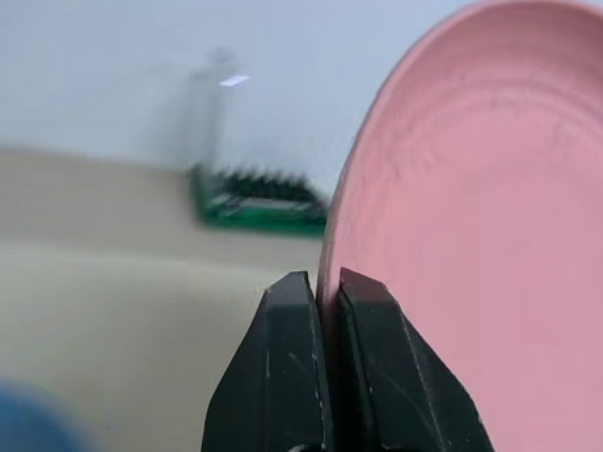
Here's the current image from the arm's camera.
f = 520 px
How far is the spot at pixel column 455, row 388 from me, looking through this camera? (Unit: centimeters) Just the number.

6.8

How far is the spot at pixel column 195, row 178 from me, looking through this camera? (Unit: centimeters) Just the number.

61.3

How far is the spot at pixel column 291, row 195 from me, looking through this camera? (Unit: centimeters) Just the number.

60.6

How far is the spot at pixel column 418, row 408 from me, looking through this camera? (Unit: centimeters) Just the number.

6.4

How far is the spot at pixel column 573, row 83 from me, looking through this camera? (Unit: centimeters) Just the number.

16.8

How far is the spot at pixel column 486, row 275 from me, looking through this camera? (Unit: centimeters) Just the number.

14.4

